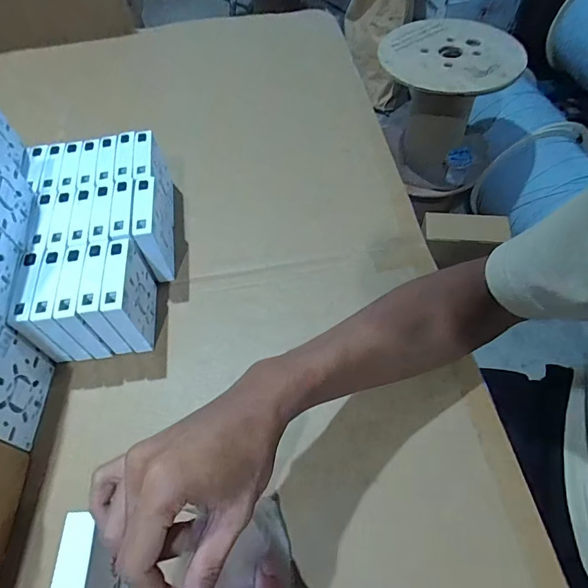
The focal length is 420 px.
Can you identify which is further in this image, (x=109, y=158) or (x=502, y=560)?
(x=109, y=158)

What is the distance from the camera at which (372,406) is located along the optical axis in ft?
1.31

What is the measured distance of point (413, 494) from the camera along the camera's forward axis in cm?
35.9

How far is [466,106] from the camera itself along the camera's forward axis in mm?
1044

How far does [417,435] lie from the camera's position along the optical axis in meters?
0.39

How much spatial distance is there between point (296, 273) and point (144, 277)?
0.17 metres

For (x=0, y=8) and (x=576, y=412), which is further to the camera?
(x=0, y=8)

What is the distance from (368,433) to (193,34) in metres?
0.85

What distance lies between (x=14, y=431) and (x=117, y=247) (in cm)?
19.1

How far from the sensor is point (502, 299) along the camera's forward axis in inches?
13.75

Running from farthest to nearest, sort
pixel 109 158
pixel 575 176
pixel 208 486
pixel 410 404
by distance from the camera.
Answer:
pixel 575 176, pixel 109 158, pixel 410 404, pixel 208 486

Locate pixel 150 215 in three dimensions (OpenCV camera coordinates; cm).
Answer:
(-15.1, -8.2, 44.3)

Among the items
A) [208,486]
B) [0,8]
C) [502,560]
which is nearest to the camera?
[208,486]

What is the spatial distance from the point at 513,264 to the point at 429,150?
92.8 cm

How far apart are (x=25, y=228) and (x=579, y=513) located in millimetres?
602

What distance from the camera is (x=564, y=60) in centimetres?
144.8

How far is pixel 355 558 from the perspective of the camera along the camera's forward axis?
0.34m

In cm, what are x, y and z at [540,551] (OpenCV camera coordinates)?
(18.8, 19.7, 32.4)

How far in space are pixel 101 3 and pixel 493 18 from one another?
146.5cm

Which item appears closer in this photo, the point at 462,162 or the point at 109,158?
the point at 109,158

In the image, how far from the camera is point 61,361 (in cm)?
44.7

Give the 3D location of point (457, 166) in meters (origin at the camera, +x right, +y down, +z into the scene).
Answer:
(0.425, -0.330, 1.096)

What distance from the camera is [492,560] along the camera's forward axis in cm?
32.7
